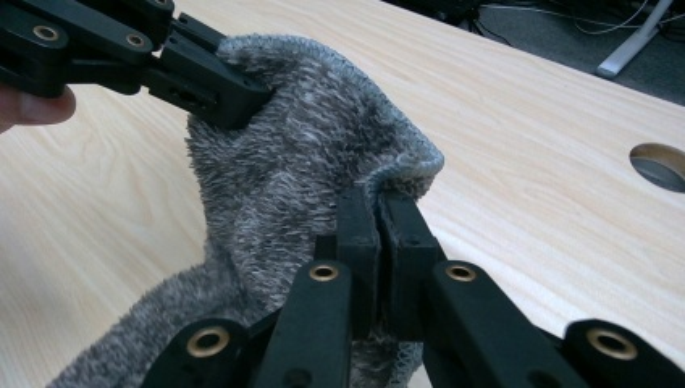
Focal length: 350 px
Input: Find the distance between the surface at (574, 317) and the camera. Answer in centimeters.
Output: Approx. 19.4 cm.
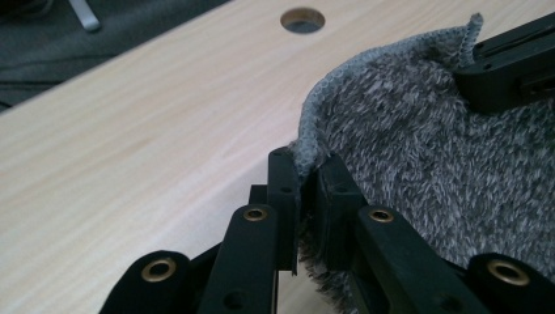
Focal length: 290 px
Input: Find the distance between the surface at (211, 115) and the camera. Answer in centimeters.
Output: Approx. 25.1 cm.
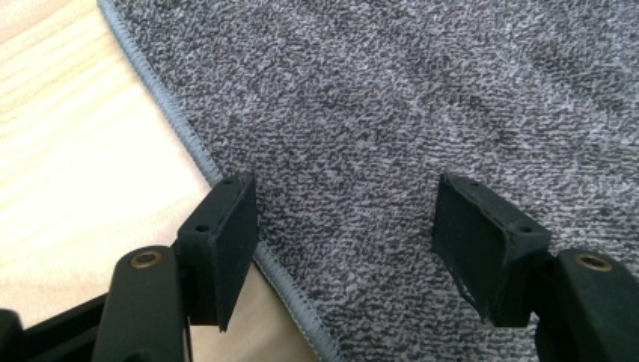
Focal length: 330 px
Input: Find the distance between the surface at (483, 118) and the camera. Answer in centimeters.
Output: Approx. 10.7 cm.
